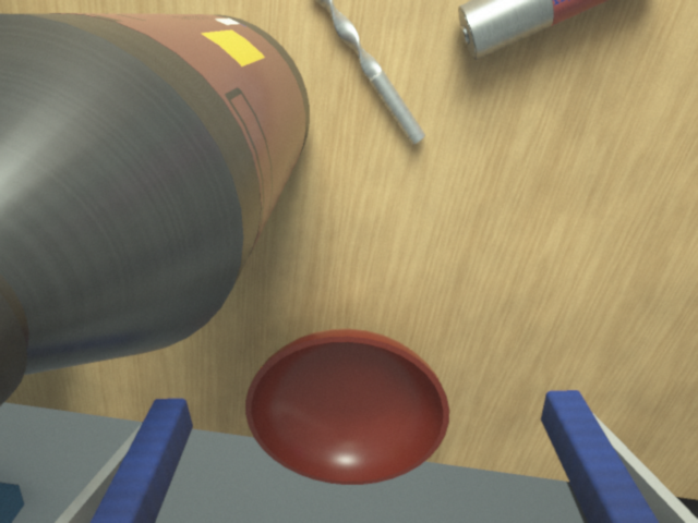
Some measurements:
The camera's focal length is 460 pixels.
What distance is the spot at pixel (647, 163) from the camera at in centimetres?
roughly 18.6 centimetres
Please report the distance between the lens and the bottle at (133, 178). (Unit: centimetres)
roughly 6.9 centimetres
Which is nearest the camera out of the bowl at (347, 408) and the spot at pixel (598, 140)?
the spot at pixel (598, 140)
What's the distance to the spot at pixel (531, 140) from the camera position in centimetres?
roughly 18.3 centimetres
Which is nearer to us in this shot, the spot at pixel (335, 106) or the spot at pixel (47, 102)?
the spot at pixel (47, 102)
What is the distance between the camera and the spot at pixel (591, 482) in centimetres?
roughly 7.9 centimetres
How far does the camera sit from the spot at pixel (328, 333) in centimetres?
roughly 20.3 centimetres
